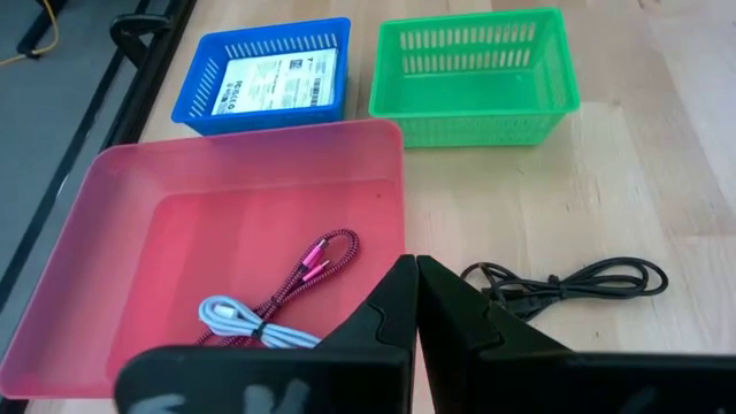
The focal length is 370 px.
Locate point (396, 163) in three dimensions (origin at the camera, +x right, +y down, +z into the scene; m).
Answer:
(0.019, -0.038, 0.294)

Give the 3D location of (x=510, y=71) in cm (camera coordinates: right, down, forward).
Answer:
(13.2, -13.4, 35.5)

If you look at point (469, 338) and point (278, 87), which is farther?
point (278, 87)

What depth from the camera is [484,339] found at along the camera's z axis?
0.06m

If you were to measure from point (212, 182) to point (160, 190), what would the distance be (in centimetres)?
5.4

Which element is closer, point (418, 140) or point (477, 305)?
point (477, 305)

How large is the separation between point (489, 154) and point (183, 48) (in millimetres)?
395

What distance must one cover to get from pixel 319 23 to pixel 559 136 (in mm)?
243

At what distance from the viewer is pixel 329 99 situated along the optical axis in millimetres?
339

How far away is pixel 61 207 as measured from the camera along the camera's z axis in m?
1.55

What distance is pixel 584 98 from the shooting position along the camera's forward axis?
1.087 feet

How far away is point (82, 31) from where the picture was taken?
218.2 cm

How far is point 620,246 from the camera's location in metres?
0.27

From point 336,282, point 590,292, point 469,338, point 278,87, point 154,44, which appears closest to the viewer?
point 469,338

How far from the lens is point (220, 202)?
0.34 metres

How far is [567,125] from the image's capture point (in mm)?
321

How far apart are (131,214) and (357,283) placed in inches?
8.40

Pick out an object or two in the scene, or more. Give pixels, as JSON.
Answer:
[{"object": "pink-and-white cable", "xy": [282, 301]}]
